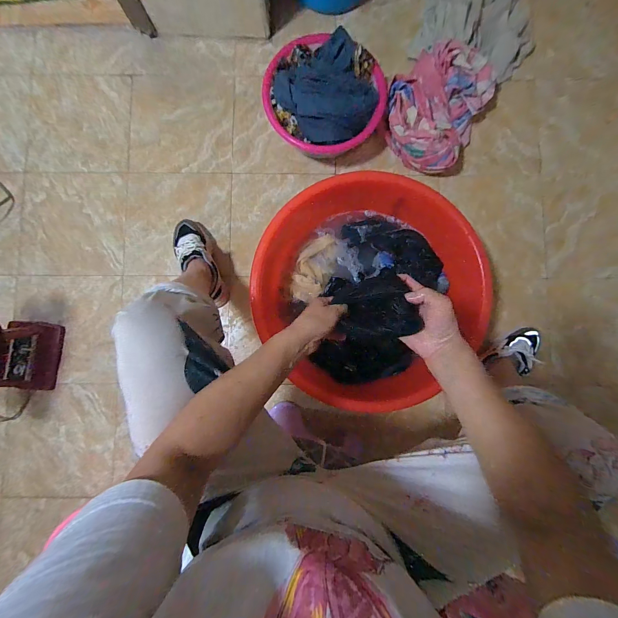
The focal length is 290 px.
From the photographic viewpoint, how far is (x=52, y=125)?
82.8 centimetres

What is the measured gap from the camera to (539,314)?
32.27 inches

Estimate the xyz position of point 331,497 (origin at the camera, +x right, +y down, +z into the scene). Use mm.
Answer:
(31, 257, 397)

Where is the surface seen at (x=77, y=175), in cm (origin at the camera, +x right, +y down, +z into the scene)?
(-64.5, -37.2, 81.3)

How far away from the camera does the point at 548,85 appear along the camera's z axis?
2.881 ft

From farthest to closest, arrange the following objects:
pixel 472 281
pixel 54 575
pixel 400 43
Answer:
pixel 400 43
pixel 472 281
pixel 54 575

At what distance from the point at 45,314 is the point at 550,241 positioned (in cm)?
140.9

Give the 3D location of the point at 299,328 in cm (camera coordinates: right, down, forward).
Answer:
(-1.3, 2.9, 42.4)

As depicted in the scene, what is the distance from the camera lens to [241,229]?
2.685 feet

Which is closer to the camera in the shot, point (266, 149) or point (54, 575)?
point (54, 575)

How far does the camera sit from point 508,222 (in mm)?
831

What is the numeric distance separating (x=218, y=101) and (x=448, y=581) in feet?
3.704

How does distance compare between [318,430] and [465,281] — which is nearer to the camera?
[465,281]

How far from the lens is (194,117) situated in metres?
0.829

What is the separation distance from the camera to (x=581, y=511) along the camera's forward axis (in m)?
0.275

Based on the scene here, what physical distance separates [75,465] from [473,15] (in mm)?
1674

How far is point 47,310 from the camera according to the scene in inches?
31.28

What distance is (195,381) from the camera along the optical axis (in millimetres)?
375

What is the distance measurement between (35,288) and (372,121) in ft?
3.316

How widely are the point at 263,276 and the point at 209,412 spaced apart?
37.1 centimetres

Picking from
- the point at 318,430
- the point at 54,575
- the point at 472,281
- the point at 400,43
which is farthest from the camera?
the point at 400,43

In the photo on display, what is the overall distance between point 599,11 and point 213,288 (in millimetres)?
1398

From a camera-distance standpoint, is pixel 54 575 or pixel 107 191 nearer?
pixel 54 575
